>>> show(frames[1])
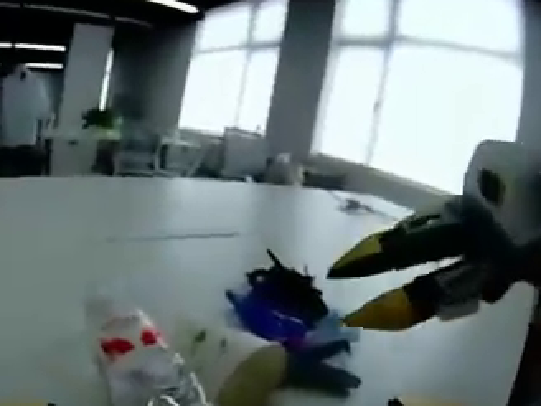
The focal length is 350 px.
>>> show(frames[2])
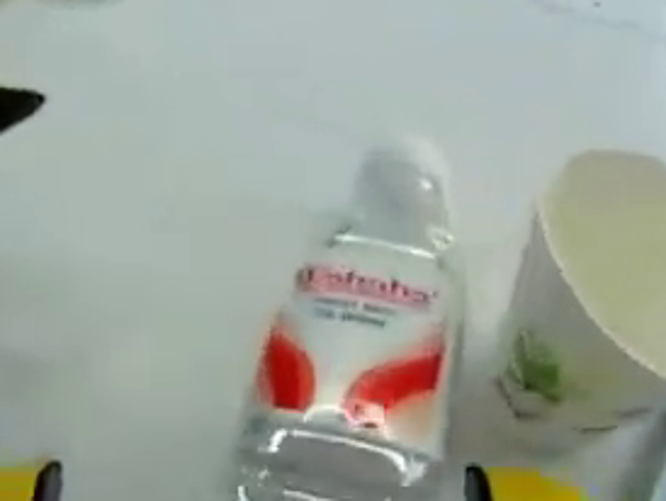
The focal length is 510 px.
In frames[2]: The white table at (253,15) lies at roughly 0.3 meters from the camera.
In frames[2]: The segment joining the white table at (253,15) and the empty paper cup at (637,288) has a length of 0.3 meters.
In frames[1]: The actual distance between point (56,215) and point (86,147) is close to 2.7 meters.
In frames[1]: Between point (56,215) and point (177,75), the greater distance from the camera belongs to point (177,75).
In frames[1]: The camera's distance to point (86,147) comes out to 2.9 meters.
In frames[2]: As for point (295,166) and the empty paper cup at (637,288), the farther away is point (295,166).
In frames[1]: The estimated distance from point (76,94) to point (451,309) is 5.7 meters.
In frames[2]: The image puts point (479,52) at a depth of 0.3 meters.
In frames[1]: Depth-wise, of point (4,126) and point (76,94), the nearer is point (4,126).
